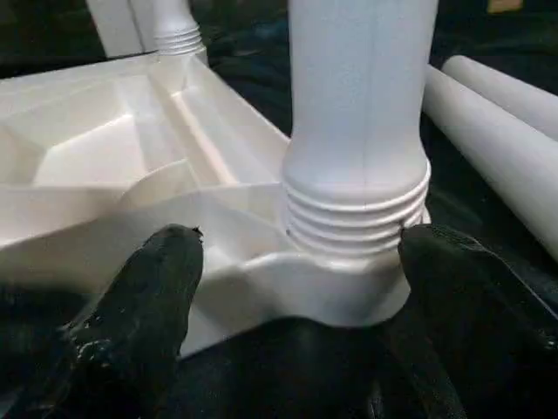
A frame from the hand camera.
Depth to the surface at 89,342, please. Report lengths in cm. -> 5.6 cm.
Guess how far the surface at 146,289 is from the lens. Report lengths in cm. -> 6.9 cm.
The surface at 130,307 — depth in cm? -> 6.4 cm.
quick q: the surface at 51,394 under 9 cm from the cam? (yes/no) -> Yes.
